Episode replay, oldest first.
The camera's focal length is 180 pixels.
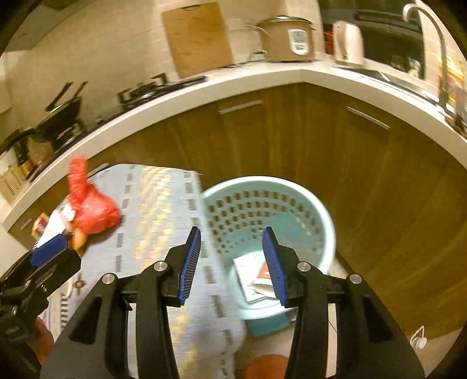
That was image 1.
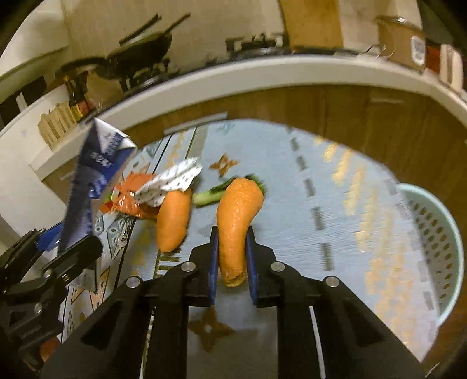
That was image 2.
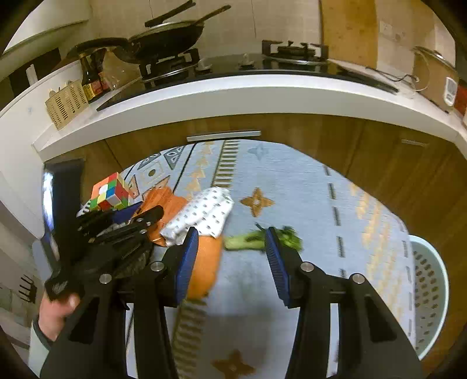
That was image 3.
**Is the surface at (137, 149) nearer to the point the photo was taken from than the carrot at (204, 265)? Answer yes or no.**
No

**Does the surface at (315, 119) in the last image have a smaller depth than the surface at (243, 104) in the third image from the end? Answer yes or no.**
Yes

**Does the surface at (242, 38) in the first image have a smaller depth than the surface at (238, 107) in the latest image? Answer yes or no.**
No

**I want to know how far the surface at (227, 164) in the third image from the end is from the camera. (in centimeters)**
~61.2 cm

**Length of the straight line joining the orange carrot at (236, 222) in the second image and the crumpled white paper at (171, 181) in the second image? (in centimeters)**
~12.4 cm

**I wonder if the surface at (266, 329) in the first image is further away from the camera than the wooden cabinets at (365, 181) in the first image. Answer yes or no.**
No

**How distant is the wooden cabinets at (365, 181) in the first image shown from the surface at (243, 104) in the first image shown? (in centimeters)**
~44.7 cm

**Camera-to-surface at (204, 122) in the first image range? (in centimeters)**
~48.9 cm

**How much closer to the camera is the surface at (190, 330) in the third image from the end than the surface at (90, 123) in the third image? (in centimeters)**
16.3 cm

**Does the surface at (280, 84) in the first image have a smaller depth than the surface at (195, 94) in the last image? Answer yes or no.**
No

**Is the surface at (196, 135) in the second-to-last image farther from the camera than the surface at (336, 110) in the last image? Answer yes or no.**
Yes

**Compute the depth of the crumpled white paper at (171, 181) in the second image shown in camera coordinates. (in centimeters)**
~20.1 cm

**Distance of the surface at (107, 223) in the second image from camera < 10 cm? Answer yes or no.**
No

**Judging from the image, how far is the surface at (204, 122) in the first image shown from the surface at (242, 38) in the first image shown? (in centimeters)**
~77.0 cm

